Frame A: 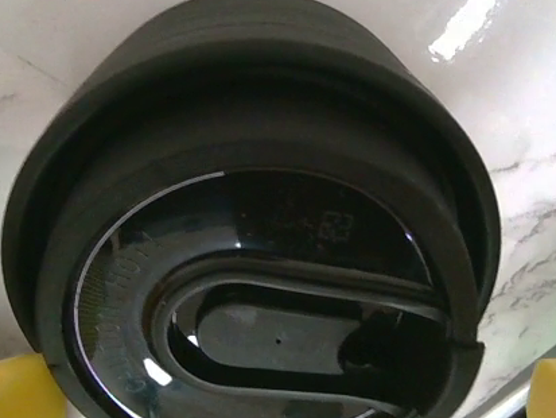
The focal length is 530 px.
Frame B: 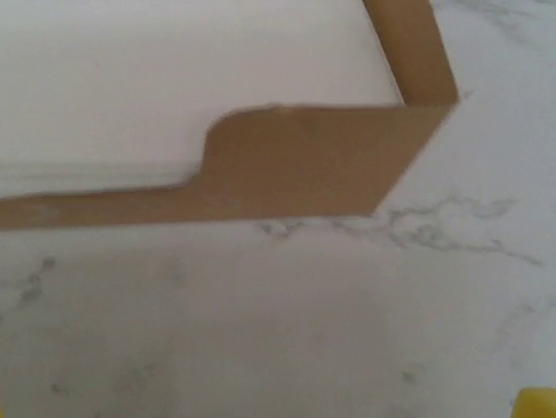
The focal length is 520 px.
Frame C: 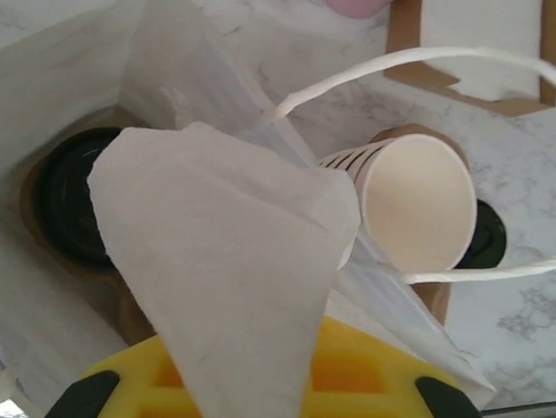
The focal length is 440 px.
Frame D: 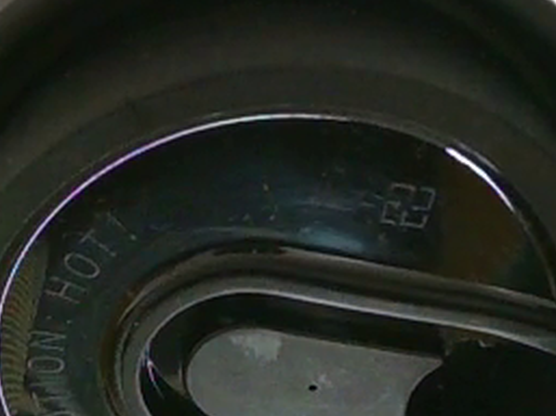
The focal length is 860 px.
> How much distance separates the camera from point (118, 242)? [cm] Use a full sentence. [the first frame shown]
Relative to the camera, point (118, 242) sits at a depth of 7.8 cm.
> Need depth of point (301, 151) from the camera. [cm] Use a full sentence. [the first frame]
The depth of point (301, 151) is 7.0 cm.
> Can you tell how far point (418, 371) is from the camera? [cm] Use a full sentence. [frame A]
In camera coordinates, point (418, 371) has a depth of 9.0 cm.
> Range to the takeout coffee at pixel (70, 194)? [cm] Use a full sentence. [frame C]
The depth of the takeout coffee at pixel (70, 194) is 25.3 cm.
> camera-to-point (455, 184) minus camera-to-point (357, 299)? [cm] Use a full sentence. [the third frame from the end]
Subtracting the depth of point (357, 299) from that of point (455, 184) gives 3.0 cm.
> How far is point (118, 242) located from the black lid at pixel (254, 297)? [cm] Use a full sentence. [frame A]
The direct distance between point (118, 242) and the black lid at pixel (254, 297) works out to 2.2 cm.
